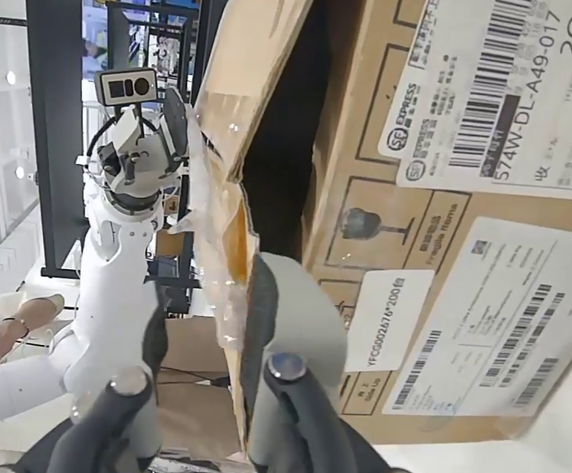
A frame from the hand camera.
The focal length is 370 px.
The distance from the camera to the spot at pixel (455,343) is 6.9 inches.
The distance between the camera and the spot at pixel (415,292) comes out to 6.2 inches.
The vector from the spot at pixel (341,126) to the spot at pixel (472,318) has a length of 4.1 inches.
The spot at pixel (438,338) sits 6.7 inches from the camera.
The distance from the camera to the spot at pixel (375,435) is 7.5 inches.
